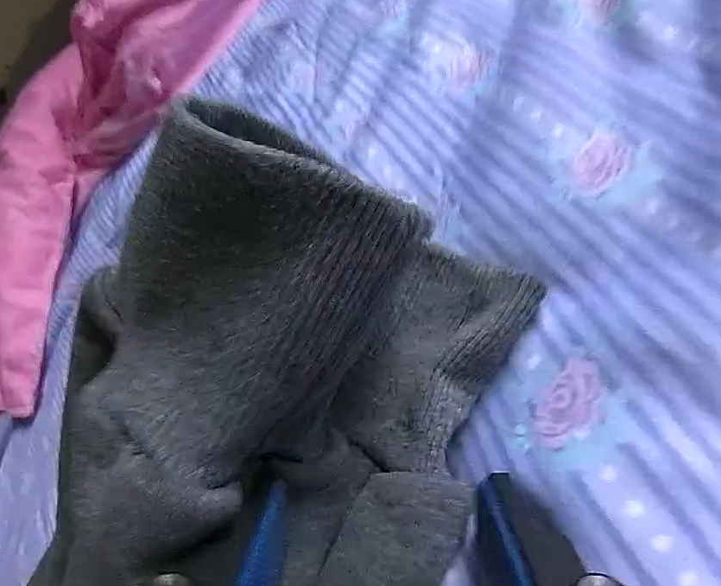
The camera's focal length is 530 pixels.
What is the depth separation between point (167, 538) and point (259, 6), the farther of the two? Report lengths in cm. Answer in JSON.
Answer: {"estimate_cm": 41.4}
